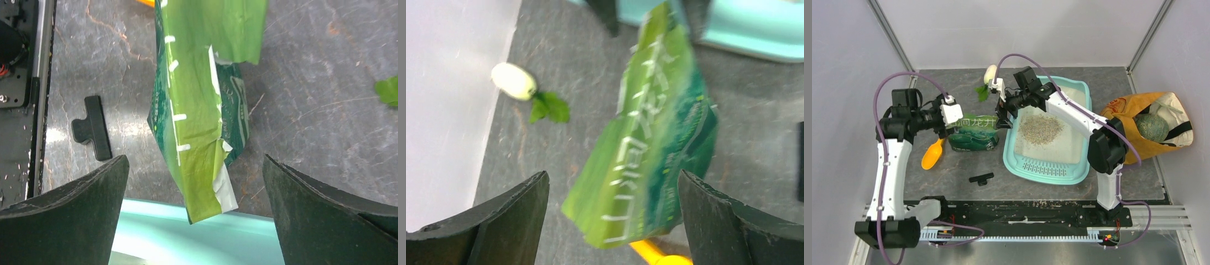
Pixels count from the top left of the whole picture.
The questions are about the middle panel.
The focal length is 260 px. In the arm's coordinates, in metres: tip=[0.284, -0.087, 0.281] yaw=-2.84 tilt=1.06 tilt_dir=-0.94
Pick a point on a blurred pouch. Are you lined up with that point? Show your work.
Blurred pouch: pixel (652, 150)
Going straight down, the gripper lands at: (707, 172)
Gap right in the picture ≈ -0.020 m
Gap up in the picture ≈ 0.023 m
Picture right, in the arm's axes = (cos(yaw), sin(yaw)) = (cos(-2.84), sin(-2.84)) = (-0.955, -0.297)
Picture up, in the arm's axes = (-sin(yaw), cos(yaw)) = (0.297, -0.955)
Move = gap right × picture right + gap up × picture up = -0.020 × (-0.955, -0.297) + 0.023 × (0.297, -0.955) = (0.026, -0.016) m
Goal = tip + move = (0.284, -0.087) + (0.026, -0.016) = (0.310, -0.103) m
Length of the move = √(0.026² + (-0.016)²) = 0.031 m
Lined up (within 0.02 m)? 0.031 ≥ 0.02, so no
